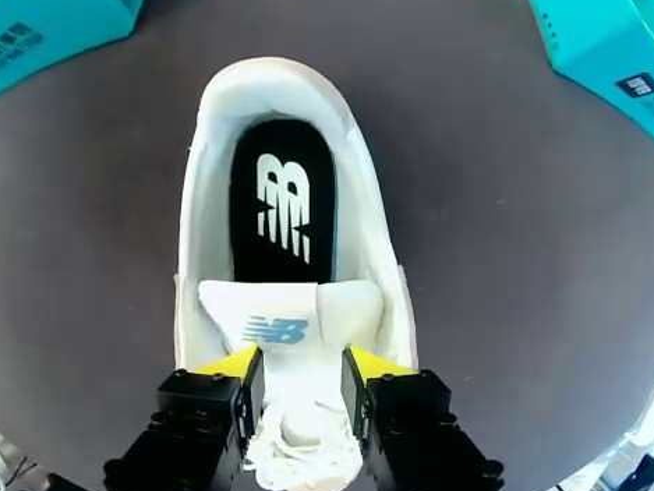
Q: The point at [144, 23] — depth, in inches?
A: Around 6.6 inches.
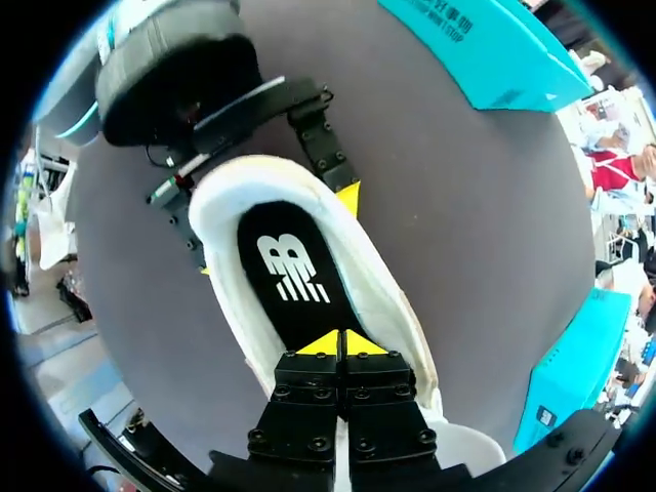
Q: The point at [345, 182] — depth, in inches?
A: Around 4.9 inches.
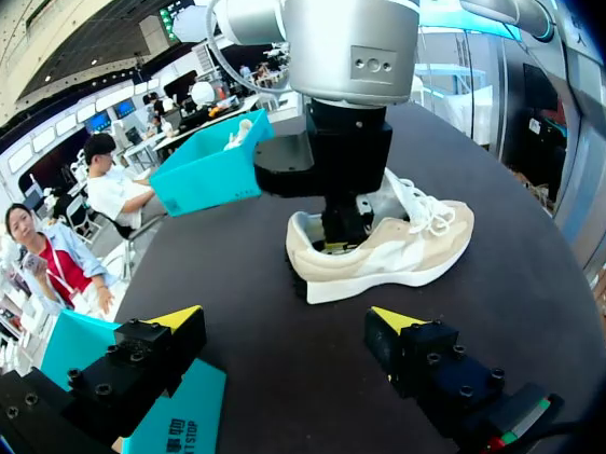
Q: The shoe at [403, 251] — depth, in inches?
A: Around 10.1 inches.
